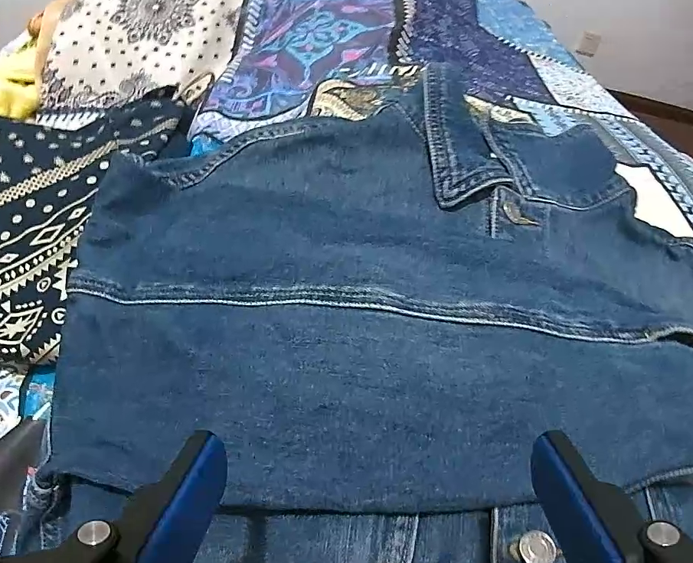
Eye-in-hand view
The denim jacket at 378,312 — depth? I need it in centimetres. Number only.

22.6

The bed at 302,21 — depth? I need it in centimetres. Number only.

48.3

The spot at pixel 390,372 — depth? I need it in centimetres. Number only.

20.3

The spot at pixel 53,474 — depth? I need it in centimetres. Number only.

17.3

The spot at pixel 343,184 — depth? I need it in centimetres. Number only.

28.1

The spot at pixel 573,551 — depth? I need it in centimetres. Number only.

7.4

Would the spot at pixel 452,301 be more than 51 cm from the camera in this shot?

no

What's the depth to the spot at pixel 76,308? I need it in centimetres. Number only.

22.6

